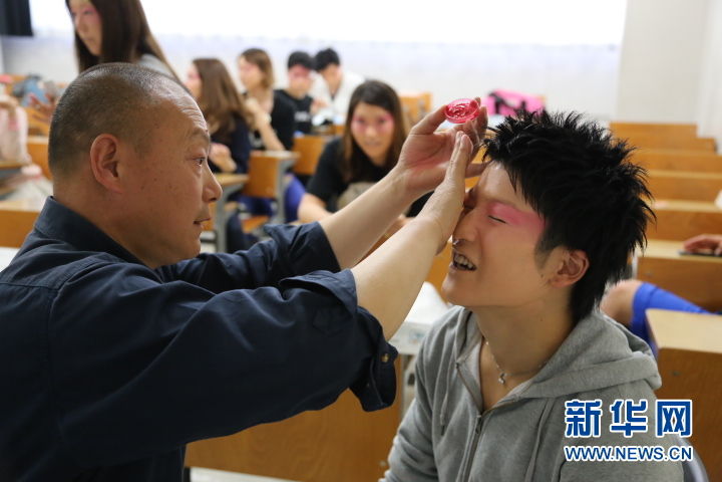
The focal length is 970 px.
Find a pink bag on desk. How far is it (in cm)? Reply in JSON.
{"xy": [511, 102], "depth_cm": 480.5}
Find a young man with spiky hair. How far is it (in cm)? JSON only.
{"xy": [535, 318], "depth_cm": 127.6}
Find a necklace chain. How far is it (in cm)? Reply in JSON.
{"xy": [505, 374], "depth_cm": 130.3}
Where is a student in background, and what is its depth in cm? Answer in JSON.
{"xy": [224, 129], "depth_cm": 336.5}
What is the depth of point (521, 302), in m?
1.258
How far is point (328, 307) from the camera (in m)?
1.027
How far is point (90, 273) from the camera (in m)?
1.021
